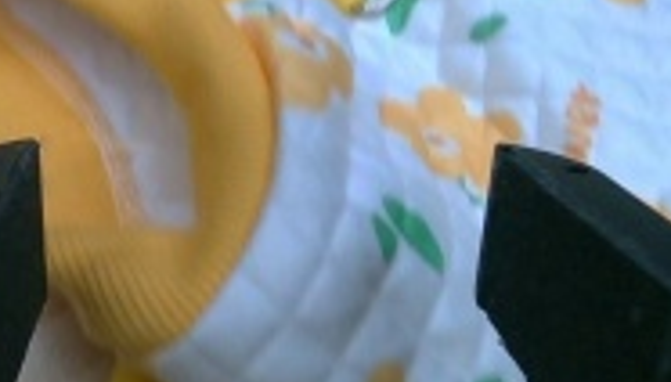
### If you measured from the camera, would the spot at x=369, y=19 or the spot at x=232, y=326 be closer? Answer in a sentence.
Comparing the spot at x=369, y=19 and the spot at x=232, y=326, the smaller distance from the camera belongs to the spot at x=232, y=326.

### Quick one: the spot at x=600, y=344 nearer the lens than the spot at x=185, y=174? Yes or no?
yes

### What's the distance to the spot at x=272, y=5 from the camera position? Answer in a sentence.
In this image, the depth of the spot at x=272, y=5 is roughly 133 mm.

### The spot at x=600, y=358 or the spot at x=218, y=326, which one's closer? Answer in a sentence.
The spot at x=218, y=326 and the spot at x=600, y=358 differ in depth, and the closer of them is the spot at x=600, y=358.

